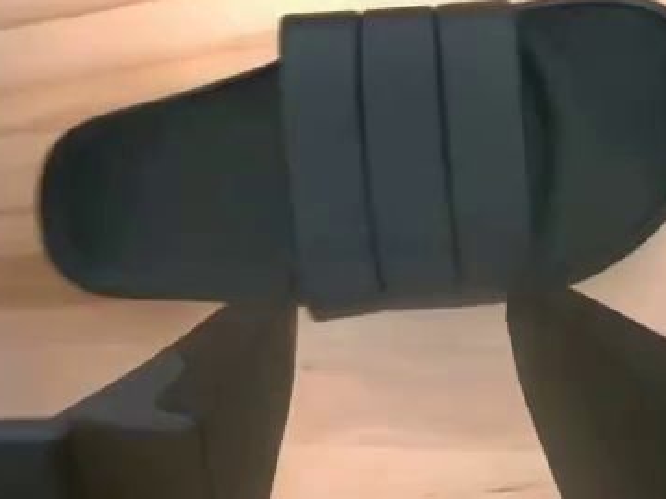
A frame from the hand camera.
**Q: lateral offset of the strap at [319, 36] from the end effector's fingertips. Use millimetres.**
Roughly 23 millimetres to the left.

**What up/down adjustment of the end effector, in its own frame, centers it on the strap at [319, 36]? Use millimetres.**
Move 32 millimetres up.

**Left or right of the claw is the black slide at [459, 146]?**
Easy: right.

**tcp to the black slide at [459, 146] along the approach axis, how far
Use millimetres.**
The black slide at [459, 146] is 92 millimetres ahead.

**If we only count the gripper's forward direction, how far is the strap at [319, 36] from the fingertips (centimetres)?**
Around 10.9 centimetres forward.

